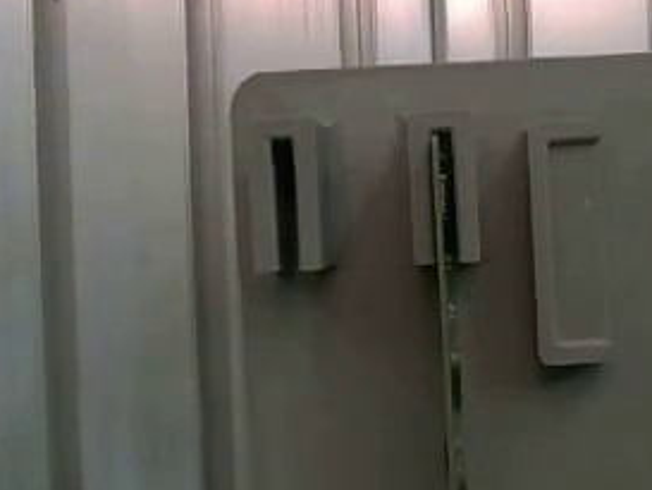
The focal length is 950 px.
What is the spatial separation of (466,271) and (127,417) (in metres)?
0.10

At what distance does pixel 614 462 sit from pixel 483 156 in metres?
0.08

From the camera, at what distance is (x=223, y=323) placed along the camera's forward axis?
24.8 centimetres

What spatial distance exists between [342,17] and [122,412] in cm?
11.6

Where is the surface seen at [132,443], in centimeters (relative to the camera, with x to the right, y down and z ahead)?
(-4.9, 5.1, 25.2)

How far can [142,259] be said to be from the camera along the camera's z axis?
25.1 cm

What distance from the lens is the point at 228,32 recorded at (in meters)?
0.25

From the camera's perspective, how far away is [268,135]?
216 millimetres

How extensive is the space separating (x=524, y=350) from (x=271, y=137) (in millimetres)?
81

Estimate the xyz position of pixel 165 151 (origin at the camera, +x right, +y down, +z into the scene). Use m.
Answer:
(-0.040, -0.024, 0.250)

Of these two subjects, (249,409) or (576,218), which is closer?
(576,218)

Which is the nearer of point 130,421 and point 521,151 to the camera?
point 521,151

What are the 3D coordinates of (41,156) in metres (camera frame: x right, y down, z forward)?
(-0.073, -0.023, 0.255)

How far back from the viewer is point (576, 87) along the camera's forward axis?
0.752 ft

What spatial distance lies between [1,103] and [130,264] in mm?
53

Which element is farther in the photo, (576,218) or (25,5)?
(25,5)

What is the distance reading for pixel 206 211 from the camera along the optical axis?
24.9 cm

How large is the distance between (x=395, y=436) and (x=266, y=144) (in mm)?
79

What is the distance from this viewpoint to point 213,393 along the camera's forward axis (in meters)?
0.25

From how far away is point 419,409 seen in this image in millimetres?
236

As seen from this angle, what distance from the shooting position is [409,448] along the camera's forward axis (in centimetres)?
23.7
